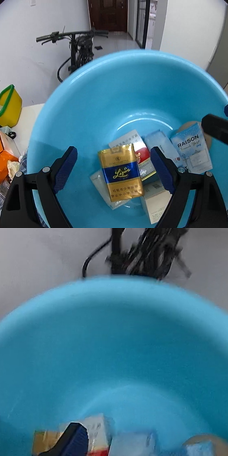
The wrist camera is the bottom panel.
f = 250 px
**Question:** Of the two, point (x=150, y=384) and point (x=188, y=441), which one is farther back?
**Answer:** Point (x=150, y=384)

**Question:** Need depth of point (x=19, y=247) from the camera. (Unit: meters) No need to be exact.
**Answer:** 0.92 m

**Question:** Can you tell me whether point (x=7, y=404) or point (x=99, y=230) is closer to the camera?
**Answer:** Point (x=7, y=404)

